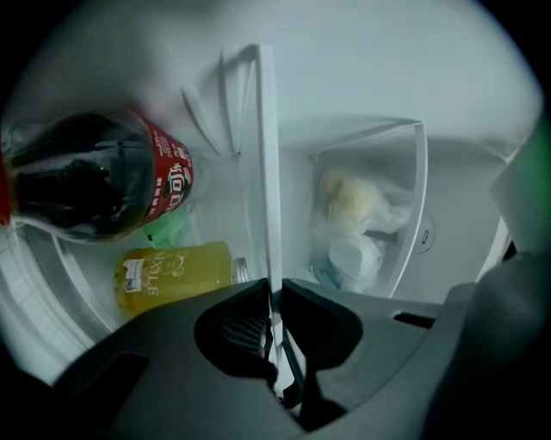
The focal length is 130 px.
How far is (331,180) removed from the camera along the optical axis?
0.298 m

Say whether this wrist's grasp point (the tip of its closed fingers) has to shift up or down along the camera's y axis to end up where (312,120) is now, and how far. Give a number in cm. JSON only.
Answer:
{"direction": "up", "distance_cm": 18.7}

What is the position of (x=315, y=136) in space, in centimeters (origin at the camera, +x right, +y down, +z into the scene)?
(7.0, -14.5, 20.4)

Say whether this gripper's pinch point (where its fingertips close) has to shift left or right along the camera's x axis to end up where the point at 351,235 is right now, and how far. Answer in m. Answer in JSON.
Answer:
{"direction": "right", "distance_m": 0.150}

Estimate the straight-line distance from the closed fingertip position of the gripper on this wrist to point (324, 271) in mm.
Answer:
307

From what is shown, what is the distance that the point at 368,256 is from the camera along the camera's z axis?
218 mm

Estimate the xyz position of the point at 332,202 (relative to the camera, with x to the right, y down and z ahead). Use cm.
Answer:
(13.8, -3.7, 30.1)

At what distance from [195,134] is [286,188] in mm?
251

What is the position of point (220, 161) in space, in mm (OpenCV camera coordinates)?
(-130, -133, 277)

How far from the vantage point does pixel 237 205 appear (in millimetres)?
326

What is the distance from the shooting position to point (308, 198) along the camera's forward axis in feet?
1.240

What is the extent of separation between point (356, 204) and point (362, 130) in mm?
137

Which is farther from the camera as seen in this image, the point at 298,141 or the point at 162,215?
the point at 298,141

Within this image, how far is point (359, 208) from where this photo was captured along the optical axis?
231 millimetres

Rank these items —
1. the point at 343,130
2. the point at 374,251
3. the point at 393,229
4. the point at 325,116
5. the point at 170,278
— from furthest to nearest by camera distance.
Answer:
1. the point at 393,229
2. the point at 374,251
3. the point at 343,130
4. the point at 325,116
5. the point at 170,278

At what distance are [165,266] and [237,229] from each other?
0.241 m

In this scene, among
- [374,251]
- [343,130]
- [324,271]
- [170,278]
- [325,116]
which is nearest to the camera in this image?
[170,278]

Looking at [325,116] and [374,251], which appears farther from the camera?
[374,251]

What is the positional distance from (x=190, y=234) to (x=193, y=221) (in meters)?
0.035

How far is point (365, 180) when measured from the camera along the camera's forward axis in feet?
0.738

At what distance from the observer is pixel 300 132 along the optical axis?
0.191 m

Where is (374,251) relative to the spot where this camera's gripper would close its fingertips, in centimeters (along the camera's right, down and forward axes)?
(18.6, 1.4, 10.5)

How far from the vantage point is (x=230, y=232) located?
341 mm

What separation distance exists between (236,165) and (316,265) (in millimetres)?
380

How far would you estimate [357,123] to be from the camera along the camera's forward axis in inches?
5.47

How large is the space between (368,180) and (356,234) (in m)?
0.113

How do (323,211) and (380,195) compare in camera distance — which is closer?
(380,195)
